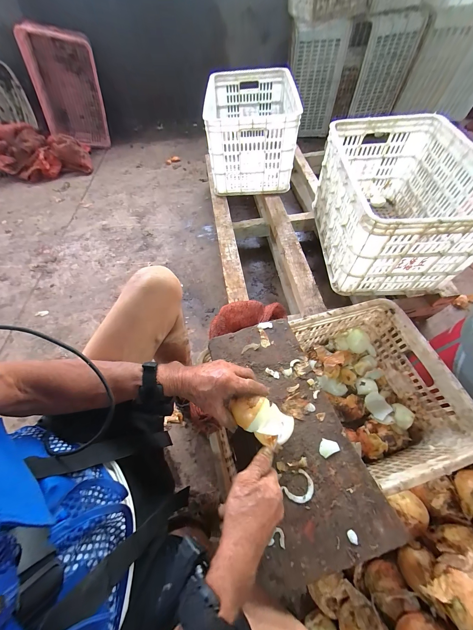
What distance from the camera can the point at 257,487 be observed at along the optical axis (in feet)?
1.009

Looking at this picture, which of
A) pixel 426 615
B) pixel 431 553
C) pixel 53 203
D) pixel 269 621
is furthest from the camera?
pixel 53 203

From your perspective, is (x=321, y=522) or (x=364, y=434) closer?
(x=321, y=522)

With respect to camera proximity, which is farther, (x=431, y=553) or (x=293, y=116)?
(x=293, y=116)

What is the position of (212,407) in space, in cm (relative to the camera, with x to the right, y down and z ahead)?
(-3.9, 15.2, 36.9)

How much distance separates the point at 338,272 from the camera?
70.8 cm

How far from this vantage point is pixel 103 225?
1.166m

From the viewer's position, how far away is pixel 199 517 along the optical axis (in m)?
0.465

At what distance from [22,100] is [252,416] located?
84.53 inches

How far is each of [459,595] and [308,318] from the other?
19.19 inches

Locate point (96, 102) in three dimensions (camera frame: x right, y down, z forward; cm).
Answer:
(-94.7, -143.6, 153.2)

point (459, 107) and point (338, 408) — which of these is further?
point (459, 107)

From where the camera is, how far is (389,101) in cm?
149.6

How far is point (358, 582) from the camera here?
453 mm

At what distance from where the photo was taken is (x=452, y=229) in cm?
50.3

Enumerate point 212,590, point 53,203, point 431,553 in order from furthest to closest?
point 53,203 → point 431,553 → point 212,590

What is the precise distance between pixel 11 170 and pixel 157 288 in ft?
5.561

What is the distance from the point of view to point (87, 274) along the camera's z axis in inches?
40.10

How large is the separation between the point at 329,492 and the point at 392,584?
0.790ft

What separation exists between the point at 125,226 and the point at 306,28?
1.505m

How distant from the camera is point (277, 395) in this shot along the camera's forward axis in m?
0.457

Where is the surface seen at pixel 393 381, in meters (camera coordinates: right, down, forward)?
(0.425, 0.181, 0.613)

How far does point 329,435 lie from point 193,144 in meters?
1.949
